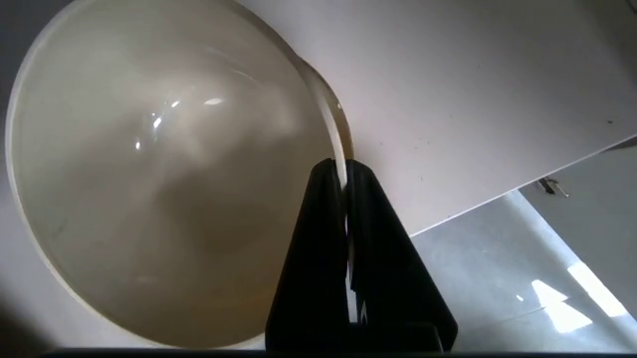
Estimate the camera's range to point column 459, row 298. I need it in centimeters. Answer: about 54.6 cm
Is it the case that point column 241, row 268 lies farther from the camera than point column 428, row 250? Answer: no
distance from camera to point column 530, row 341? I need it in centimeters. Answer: about 51.6 cm
